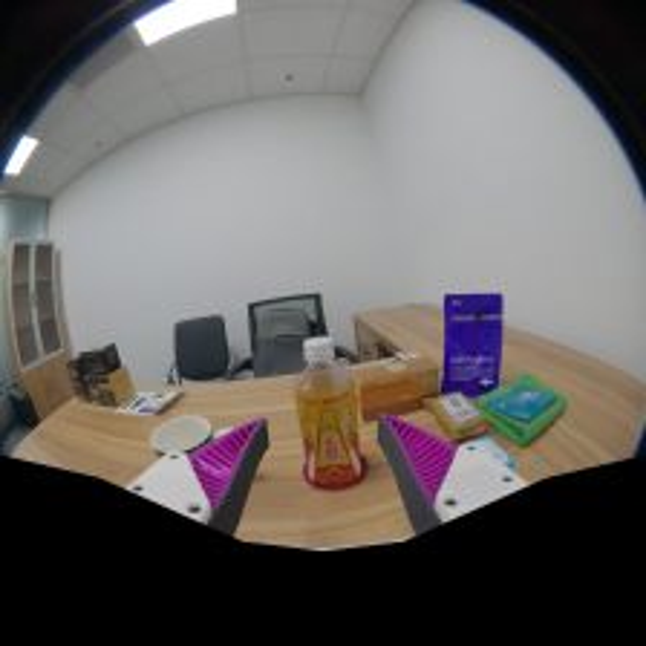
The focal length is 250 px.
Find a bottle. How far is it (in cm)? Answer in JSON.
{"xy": [327, 402], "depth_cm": 23.2}
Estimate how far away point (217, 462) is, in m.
0.091
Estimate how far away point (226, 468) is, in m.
0.089
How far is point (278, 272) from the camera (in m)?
1.630
